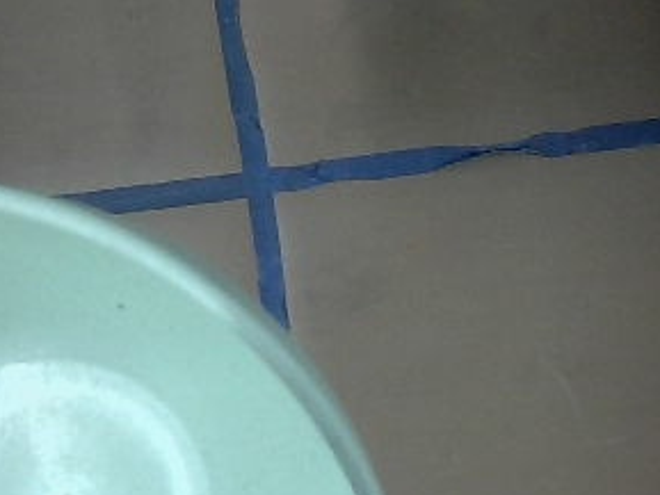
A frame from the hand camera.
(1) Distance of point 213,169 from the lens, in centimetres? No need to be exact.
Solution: 40 centimetres
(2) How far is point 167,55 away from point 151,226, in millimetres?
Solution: 65 millimetres
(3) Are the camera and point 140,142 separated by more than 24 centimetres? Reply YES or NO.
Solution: YES
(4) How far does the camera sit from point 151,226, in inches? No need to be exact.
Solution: 16 inches
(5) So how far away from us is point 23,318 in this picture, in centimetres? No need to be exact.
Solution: 17 centimetres
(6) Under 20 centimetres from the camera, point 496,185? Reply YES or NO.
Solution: NO
